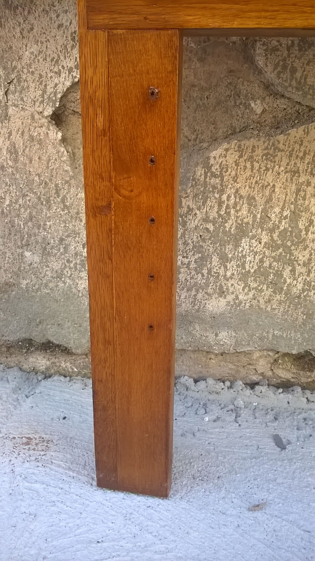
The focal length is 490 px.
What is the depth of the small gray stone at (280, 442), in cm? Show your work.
Opposite edges: (274, 434), (284, 449)
Real size: about 2.4 cm
Apparent size = sqrt((284 - 274)^2 + (449 - 434)^2) = 18 px
Distance = focal length * real size / apparent size = 490 * 2.4 / 18 = 65.3 cm
